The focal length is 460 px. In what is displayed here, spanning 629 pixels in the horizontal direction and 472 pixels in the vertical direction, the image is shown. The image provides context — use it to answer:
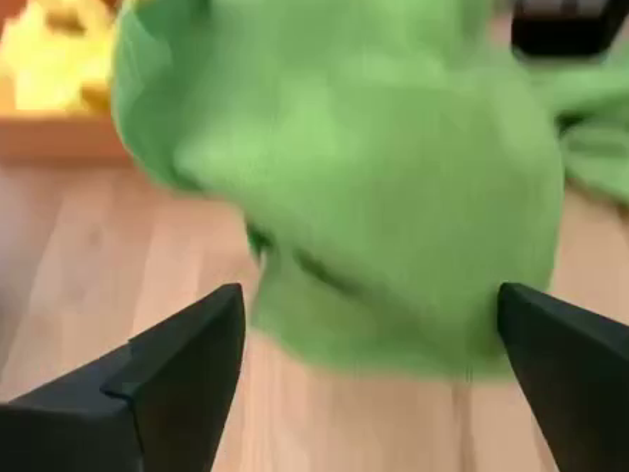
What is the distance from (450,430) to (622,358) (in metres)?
0.247

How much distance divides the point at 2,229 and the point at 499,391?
0.431m

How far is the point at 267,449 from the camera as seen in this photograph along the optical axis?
0.297m

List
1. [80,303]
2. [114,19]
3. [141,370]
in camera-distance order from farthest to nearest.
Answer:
1. [114,19]
2. [80,303]
3. [141,370]

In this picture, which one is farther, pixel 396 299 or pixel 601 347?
pixel 396 299

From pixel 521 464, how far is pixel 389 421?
0.269ft

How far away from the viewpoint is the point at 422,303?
11.4 cm

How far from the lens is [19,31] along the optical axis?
1.411ft

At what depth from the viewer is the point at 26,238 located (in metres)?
0.409

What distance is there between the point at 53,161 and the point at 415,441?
16.01 inches

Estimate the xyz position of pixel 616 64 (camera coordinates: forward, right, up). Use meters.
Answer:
(0.332, 0.226, 0.128)

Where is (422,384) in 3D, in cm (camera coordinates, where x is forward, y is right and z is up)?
(30.4, 7.2, -9.9)

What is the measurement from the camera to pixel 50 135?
1.294 feet

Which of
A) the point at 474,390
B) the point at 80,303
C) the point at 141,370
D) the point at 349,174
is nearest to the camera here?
the point at 141,370

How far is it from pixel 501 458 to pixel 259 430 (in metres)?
0.153

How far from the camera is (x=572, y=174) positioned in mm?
354

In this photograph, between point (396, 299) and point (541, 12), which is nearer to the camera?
point (396, 299)

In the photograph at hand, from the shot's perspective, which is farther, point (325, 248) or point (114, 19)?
point (114, 19)

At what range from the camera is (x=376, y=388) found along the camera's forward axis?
1.006 feet

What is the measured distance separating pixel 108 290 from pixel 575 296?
0.353 metres

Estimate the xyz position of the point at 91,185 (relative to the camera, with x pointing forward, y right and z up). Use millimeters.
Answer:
(430, -205, 47)

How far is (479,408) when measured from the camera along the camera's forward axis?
11.46 inches

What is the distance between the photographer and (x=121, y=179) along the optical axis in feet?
1.404
